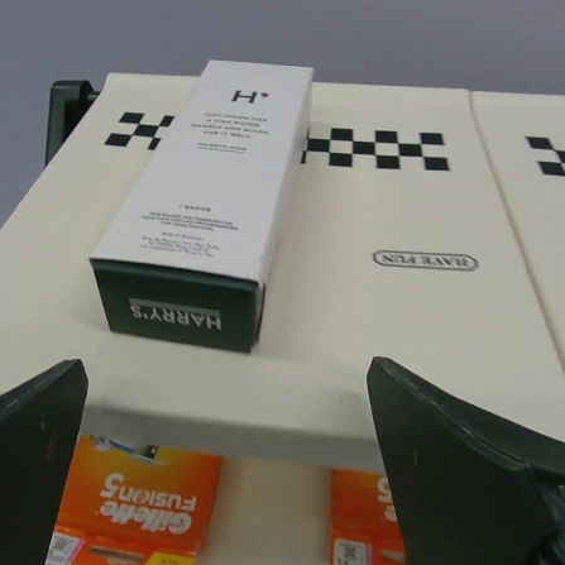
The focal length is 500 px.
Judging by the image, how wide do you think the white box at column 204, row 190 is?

Around 5.6 centimeters.

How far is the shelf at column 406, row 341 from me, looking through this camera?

Around 17.7 centimeters.

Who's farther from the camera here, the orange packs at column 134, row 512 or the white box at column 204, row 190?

The orange packs.

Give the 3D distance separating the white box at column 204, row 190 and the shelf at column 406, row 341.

Around 9.2 centimeters.

